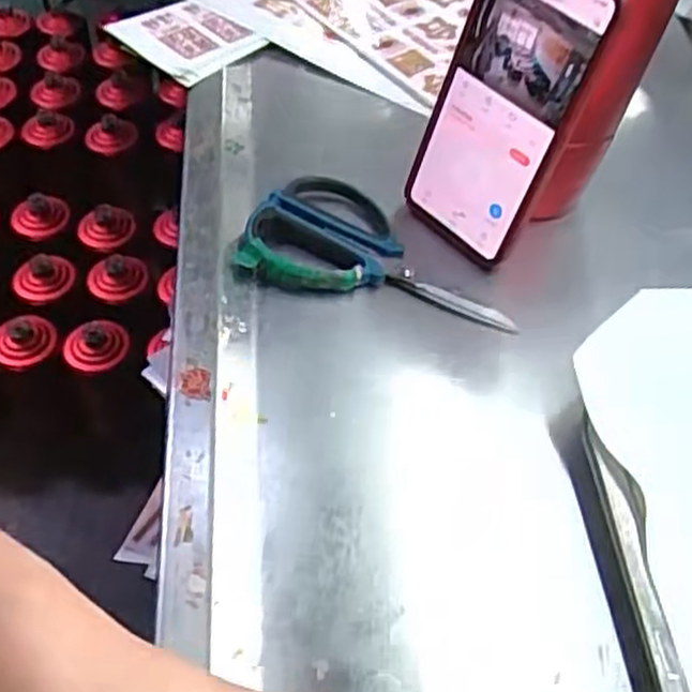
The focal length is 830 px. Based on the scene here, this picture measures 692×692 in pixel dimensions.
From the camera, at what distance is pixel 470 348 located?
1.515 ft

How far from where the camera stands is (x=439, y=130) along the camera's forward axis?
1.603 feet

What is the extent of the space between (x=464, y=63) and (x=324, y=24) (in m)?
0.221

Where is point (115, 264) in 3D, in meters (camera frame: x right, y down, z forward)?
(-0.286, -0.102, 1.022)

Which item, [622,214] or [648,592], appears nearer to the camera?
[648,592]

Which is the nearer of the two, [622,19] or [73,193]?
[622,19]

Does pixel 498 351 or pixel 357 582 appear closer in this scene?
pixel 357 582

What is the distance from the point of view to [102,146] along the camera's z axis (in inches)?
47.06

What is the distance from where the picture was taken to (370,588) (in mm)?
367

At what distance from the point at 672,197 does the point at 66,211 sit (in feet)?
2.586

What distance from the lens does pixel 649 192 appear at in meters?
0.558

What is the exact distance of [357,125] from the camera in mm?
628

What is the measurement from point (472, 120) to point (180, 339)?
0.673ft

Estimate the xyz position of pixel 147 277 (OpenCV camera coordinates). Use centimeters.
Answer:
(-24.8, -8.5, 102.6)

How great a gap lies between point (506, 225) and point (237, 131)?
7.45 inches

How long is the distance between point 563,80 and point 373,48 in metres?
0.257

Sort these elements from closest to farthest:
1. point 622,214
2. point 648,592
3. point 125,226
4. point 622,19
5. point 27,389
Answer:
point 648,592
point 622,19
point 622,214
point 27,389
point 125,226

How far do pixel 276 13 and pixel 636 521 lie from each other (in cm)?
47.3

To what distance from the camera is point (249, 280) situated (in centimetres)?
47.2

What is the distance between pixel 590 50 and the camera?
41.8 cm

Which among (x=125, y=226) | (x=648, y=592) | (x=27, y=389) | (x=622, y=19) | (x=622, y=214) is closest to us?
(x=648, y=592)

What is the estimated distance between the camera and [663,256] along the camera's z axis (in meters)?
0.542

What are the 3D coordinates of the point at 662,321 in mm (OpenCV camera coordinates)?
(167, -13, 439)
